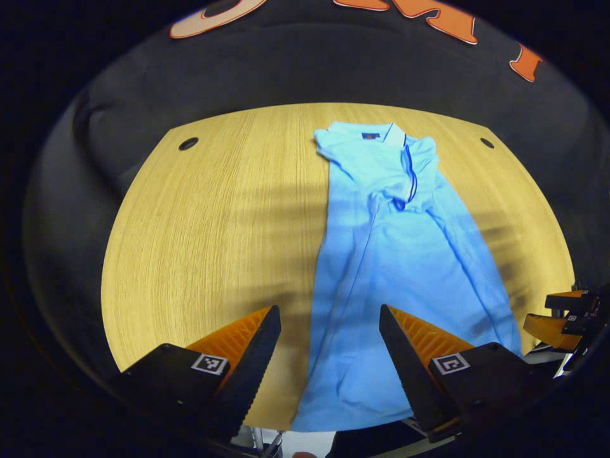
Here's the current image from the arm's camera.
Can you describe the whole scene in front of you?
I'm looking down at a light wood-grain table with a light blue collared garment spread out on it. My two black and orange gripper fingers reach in from the bottom of the view. Behind the table is dark fabric with large orange letters on it.
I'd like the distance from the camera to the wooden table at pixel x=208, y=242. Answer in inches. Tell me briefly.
11.0 inches, roughly.
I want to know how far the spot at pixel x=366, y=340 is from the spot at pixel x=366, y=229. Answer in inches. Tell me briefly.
I get 6.3 inches.
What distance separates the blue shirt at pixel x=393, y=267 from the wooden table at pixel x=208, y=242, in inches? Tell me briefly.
10.3 inches or so.
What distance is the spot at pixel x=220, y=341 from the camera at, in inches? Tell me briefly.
The camera is 3.7 inches from the spot at pixel x=220, y=341.
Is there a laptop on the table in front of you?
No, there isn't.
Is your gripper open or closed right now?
It's open.
